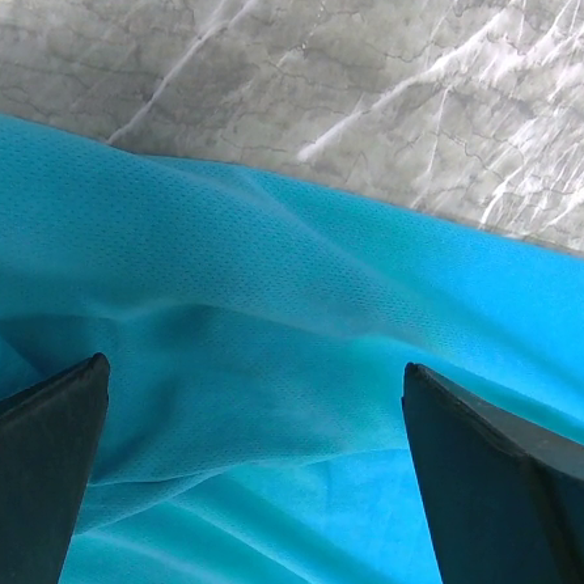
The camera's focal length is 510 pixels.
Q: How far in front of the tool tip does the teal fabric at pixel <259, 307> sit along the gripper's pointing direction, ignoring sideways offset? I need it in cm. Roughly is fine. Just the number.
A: 2
